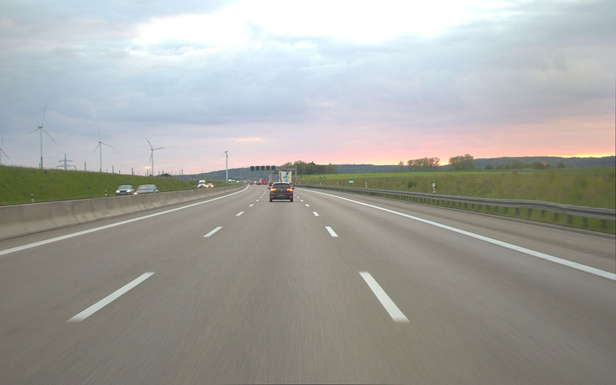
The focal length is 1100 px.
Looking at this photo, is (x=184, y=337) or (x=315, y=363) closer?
(x=315, y=363)

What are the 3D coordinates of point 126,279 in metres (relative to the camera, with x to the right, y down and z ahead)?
(-2.79, 1.41, 17.10)

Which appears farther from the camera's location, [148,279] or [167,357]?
[148,279]

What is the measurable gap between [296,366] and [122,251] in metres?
15.2

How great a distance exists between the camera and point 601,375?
8819mm

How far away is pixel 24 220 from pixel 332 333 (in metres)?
19.4

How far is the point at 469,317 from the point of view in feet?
41.2

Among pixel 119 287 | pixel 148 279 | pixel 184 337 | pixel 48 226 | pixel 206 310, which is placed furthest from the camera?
pixel 48 226

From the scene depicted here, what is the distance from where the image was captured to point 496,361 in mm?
9455

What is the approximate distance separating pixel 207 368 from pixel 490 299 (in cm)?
635

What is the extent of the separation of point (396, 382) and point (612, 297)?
694 centimetres

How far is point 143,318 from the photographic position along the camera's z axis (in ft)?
40.7

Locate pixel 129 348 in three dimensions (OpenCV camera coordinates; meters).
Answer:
(-1.64, 1.48, 10.21)

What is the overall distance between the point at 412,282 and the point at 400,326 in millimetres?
5268

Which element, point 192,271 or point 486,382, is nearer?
point 486,382

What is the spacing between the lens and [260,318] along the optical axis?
12.4 meters

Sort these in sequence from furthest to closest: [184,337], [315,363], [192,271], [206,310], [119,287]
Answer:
[192,271] > [119,287] > [206,310] > [184,337] > [315,363]

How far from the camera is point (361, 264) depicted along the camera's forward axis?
793 inches

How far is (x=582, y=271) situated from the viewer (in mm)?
18983

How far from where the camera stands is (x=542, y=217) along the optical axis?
40.3m

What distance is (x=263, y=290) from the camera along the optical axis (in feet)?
50.9

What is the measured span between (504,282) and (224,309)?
540 centimetres

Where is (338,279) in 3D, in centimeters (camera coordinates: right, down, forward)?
(51, 143, 1725)
